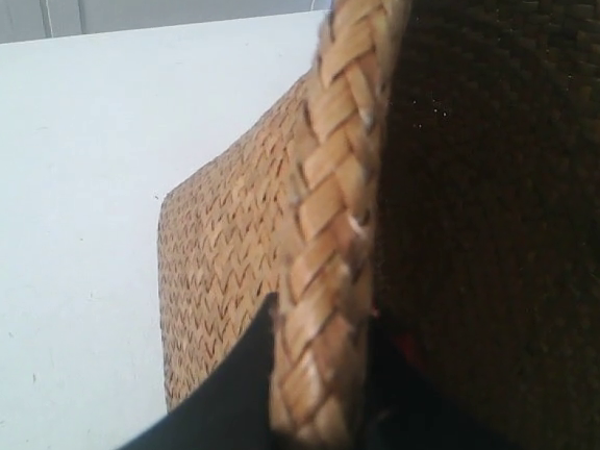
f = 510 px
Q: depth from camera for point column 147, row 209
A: Roughly 46.9 centimeters from the viewpoint.
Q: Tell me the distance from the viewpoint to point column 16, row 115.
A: I'd say 51.5 centimeters.
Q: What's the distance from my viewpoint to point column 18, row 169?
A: Maybe 47.0 centimeters.
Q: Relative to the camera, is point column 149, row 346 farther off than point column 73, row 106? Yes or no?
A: no
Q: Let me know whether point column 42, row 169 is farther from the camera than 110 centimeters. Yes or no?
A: no
